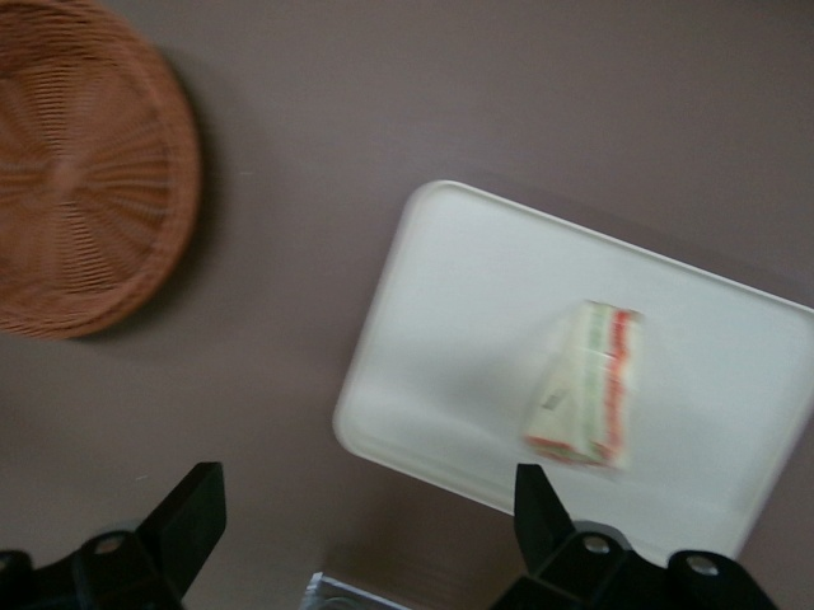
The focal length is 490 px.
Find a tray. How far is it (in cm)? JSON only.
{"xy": [445, 342], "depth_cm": 44.4}
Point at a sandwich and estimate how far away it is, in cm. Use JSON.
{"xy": [593, 402], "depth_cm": 38.1}
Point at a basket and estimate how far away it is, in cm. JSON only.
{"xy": [75, 167], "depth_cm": 45.5}
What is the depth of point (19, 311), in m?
0.444
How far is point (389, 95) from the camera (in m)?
0.427
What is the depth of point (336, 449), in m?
0.472
